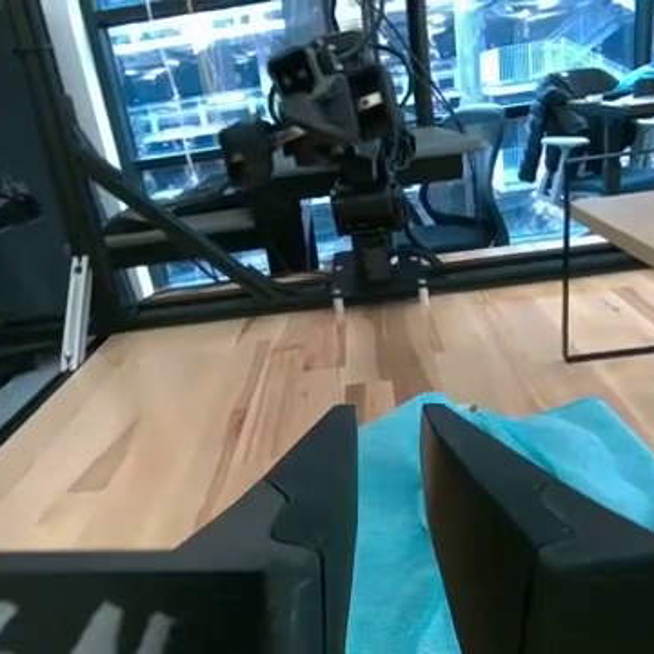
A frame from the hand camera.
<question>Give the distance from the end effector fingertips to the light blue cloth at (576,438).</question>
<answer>~11.9 inches</answer>
